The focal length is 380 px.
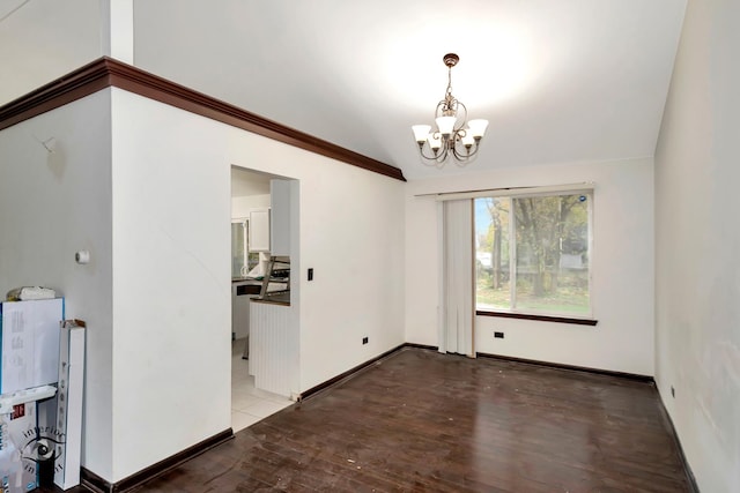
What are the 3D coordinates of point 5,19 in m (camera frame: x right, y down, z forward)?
(-2.71, -1.69, 2.82)

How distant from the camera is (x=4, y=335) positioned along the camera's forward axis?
2273 millimetres

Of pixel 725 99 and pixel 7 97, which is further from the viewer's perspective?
pixel 7 97

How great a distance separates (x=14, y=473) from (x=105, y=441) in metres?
0.52

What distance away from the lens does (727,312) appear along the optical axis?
1594 millimetres

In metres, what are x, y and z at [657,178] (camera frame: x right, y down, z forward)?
(2.81, -0.67, 3.72)

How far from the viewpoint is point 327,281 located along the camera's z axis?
154 inches

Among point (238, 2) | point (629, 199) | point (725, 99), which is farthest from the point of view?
point (629, 199)

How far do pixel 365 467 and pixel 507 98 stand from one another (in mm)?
3220

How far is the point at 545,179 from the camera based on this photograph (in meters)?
4.46

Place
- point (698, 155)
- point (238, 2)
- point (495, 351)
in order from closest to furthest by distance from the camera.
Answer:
1. point (698, 155)
2. point (238, 2)
3. point (495, 351)

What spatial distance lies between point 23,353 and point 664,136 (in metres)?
5.06

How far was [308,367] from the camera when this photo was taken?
3.64 m

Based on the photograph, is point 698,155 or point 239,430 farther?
point 239,430

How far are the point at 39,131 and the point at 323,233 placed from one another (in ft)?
7.51

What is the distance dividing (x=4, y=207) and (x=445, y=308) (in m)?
4.50

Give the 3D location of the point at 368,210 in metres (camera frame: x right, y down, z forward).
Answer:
(-0.02, -0.43, 4.56)

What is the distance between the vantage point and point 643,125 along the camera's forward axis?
141 inches

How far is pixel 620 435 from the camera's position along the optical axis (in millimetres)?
2871

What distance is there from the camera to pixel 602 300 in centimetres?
418

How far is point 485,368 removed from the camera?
441 centimetres

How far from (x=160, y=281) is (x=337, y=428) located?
68.0 inches

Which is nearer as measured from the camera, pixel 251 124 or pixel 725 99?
pixel 725 99
